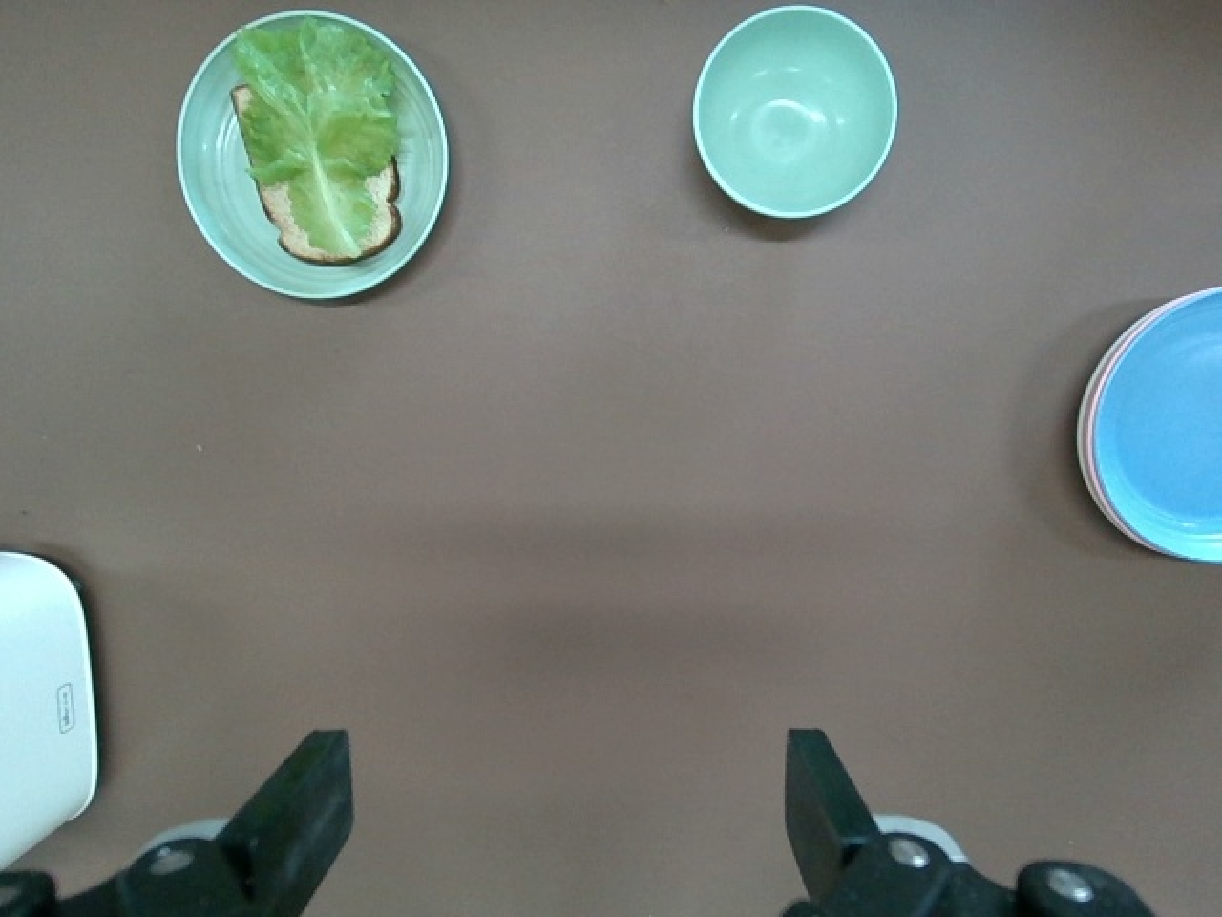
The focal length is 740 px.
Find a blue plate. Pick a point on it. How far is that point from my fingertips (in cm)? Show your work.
Where the fingertips would meet: at (570, 746), depth ≈ 16.4 cm
Blue plate: at (1159, 396), depth ≈ 54.6 cm
Ahead = object depth − fingertip depth = 54.6 − 16.4 = 38.2 cm
Right of the fingertips ≈ 41.5 cm
Down from the fingertips ≈ -11.5 cm
Total distance = √(ahead² + right² + down²) = √(38.2² + 41.5² + (-11.5)²) = 57.6 cm
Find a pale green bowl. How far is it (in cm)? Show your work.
Position in the image: (795, 109)
Opposite edges: (694, 111), (896, 111)
Size in pixels = 896 − 694 = 202 px
Real size ≈ 13.6 cm
Distance from the camera = focal length × real size / size in pixels = 740 × 13.6 / 202 = 49.8 cm
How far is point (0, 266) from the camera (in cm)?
57.4
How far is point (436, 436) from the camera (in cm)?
57.8
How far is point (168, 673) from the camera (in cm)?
61.4
